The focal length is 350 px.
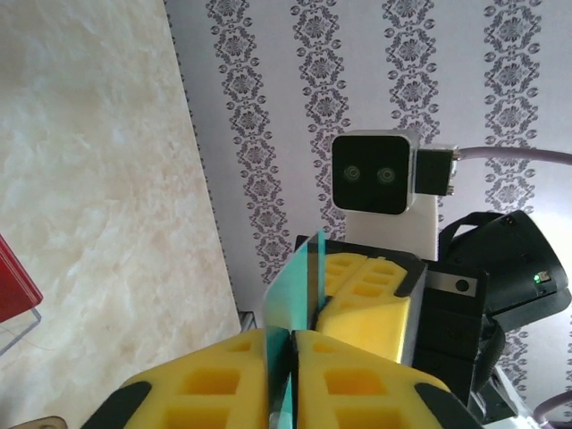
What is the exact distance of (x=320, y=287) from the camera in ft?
0.386

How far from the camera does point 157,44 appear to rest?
473mm

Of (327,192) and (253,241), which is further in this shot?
(253,241)

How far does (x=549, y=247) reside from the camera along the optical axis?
0.685 ft

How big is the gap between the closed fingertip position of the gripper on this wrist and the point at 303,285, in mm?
17

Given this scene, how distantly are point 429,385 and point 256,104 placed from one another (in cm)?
57.9

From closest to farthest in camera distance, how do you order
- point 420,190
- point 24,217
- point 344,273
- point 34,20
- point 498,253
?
point 344,273 < point 420,190 < point 498,253 < point 24,217 < point 34,20

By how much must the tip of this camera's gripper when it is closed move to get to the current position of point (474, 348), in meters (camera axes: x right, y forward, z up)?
(0.090, 0.070, -0.027)

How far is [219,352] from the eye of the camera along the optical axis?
0.075 meters

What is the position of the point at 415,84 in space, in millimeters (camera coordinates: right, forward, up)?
(207, 536, 204)

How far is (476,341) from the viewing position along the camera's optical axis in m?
0.164

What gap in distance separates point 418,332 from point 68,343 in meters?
0.273

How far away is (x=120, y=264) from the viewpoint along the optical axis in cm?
35.8

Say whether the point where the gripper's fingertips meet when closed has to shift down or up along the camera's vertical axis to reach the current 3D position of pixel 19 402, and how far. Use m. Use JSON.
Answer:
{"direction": "down", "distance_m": 0.095}

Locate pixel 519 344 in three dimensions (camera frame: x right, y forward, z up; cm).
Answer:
(44.8, 64.9, -23.7)

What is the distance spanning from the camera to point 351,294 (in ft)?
0.421

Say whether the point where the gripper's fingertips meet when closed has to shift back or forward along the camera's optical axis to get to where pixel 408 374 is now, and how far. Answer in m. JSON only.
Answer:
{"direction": "back", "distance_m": 0.028}

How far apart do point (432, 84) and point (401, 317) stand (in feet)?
1.668

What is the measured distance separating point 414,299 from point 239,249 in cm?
56.4

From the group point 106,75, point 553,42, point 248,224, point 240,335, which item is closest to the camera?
point 240,335

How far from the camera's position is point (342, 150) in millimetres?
185

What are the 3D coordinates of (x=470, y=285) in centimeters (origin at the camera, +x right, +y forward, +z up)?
(9.3, 17.1, -3.3)

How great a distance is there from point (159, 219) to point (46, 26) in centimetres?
22.2

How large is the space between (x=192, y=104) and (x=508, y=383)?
0.578m

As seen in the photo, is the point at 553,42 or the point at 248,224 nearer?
the point at 553,42

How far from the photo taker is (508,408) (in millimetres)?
256

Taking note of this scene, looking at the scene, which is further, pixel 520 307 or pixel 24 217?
pixel 24 217
